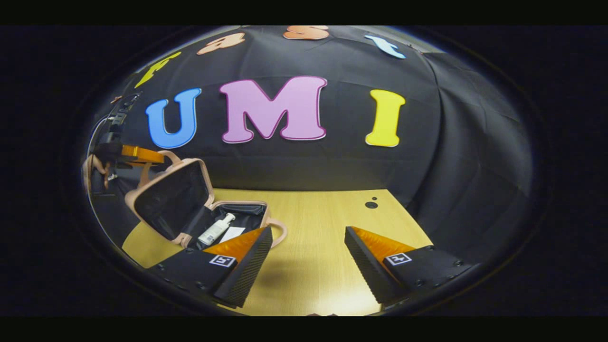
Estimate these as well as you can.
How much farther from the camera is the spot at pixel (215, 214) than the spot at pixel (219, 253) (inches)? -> Approx. 14.7 inches
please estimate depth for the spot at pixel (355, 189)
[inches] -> Approx. 25.5 inches
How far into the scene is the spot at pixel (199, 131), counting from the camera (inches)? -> Approx. 16.5 inches
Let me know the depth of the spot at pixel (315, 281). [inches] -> Approx. 10.5 inches
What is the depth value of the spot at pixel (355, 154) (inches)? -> Approx. 20.6 inches
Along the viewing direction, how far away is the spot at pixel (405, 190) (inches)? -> Approx. 25.8 inches
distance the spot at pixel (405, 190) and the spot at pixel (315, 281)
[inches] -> Approx. 27.8 inches
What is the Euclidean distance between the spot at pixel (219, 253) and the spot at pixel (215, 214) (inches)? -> Approx. 18.4 inches
